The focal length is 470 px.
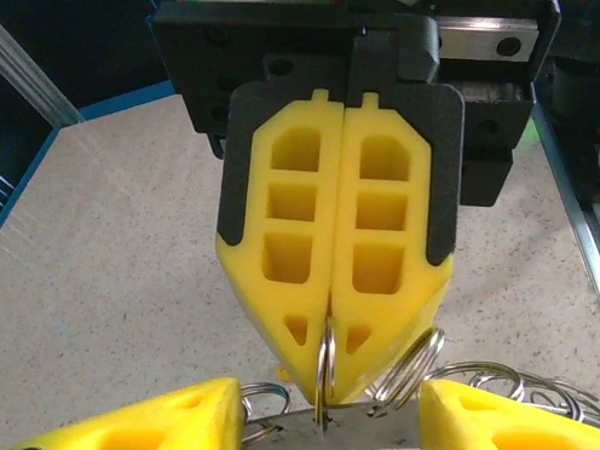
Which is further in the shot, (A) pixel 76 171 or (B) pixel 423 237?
(A) pixel 76 171

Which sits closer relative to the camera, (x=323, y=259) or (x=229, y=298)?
(x=323, y=259)

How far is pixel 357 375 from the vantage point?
0.302 feet

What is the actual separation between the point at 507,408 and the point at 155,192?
565 mm

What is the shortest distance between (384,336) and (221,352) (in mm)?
337

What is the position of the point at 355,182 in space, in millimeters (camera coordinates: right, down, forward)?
(12, -9, 99)

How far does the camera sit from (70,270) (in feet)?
1.838

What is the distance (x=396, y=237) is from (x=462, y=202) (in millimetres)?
71

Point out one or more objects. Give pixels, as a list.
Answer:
- keyring (409, 370)

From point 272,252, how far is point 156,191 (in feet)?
1.715

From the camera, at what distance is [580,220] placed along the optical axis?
1.166 feet

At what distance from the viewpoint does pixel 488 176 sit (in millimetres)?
145

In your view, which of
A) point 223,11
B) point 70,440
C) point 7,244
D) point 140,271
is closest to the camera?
point 70,440

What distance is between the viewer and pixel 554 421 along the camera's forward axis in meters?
0.069

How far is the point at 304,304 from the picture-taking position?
0.312 ft

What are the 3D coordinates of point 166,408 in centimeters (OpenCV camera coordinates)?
(-2.2, 3.0, 7.7)

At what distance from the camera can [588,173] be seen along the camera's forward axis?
0.365 m

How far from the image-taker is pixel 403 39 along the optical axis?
10.7 centimetres
